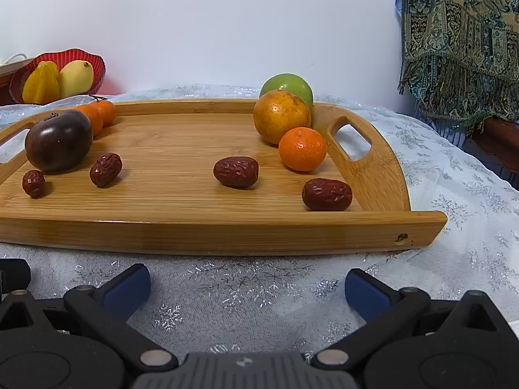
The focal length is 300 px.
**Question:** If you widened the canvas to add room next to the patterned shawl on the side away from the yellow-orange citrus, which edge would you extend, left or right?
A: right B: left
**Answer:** A

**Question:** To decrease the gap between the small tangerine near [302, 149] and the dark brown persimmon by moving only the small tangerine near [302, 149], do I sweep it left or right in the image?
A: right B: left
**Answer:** B

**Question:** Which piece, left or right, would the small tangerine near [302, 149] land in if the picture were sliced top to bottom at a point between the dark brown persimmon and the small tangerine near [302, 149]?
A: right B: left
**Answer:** A

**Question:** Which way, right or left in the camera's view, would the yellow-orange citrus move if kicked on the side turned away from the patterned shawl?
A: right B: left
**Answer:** A

